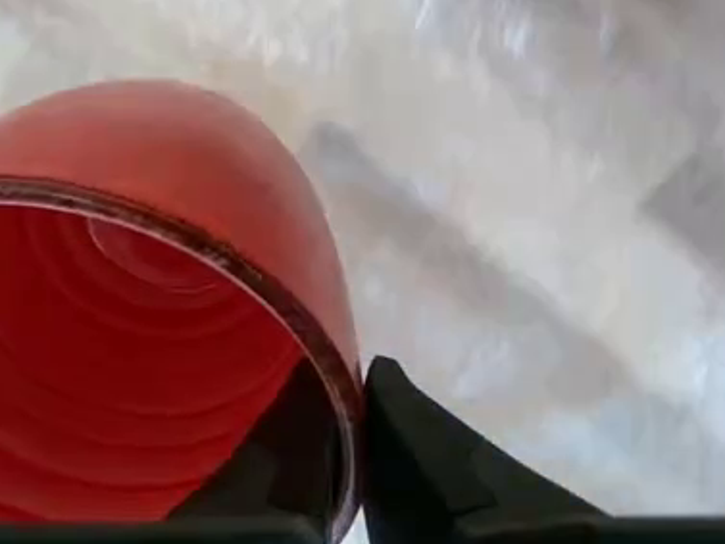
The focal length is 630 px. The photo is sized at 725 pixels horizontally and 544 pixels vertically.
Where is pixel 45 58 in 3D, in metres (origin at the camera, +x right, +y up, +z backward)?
(-0.119, 0.080, -0.222)

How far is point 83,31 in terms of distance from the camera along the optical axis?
0.720 feet

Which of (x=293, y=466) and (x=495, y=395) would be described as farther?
(x=495, y=395)

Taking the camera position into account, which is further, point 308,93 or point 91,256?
point 308,93

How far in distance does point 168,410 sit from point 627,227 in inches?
7.12

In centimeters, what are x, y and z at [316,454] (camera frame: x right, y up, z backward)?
(-0.5, -2.0, -6.9)

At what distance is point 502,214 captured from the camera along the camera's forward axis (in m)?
0.240

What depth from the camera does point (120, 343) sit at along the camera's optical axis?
14.2 cm

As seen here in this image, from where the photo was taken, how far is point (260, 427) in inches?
2.95

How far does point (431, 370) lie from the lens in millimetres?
261

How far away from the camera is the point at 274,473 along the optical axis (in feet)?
0.209

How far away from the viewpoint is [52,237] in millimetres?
137

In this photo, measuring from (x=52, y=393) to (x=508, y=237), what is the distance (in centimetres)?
17.1

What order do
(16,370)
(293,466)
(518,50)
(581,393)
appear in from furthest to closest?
(581,393) → (518,50) → (16,370) → (293,466)

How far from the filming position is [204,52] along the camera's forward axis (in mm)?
222

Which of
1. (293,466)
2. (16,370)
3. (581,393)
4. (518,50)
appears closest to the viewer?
(293,466)

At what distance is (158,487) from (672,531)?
11.1cm

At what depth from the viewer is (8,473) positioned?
11.6 centimetres

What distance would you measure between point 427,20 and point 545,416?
0.163m

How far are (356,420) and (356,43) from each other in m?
0.168

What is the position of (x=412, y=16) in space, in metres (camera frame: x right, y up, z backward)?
(0.016, 0.087, -0.218)

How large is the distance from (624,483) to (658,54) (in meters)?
0.173

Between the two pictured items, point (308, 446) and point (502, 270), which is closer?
point (308, 446)
